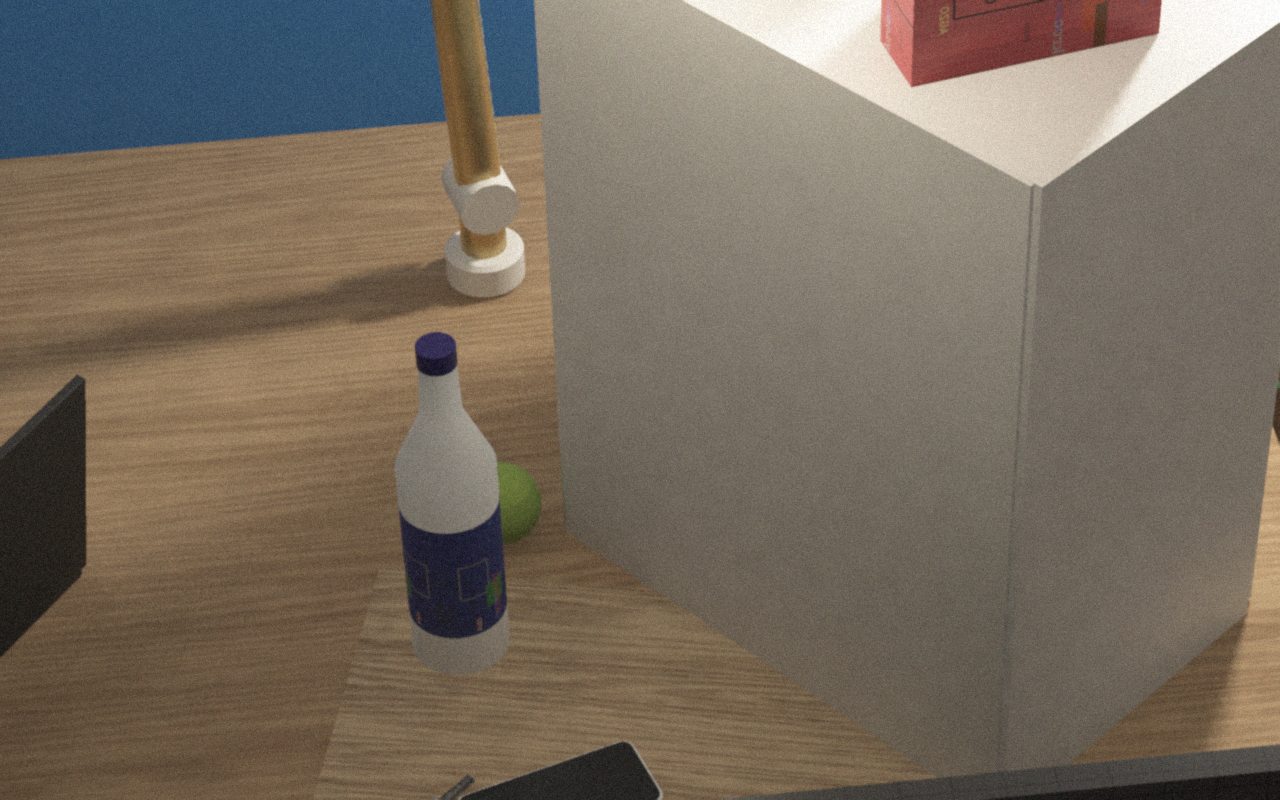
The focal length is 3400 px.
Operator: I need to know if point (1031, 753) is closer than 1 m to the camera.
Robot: no
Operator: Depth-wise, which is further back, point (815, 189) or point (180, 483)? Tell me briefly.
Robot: Out of point (815, 189) and point (180, 483), the one further from the camera is point (180, 483).
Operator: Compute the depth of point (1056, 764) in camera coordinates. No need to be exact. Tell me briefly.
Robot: Seen from the camera, point (1056, 764) lies at a depth of 2.5 m.
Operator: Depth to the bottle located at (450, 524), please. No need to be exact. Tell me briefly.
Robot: The bottle located at (450, 524) appears at a camera distance of 2.5 m.
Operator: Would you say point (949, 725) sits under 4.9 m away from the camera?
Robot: yes
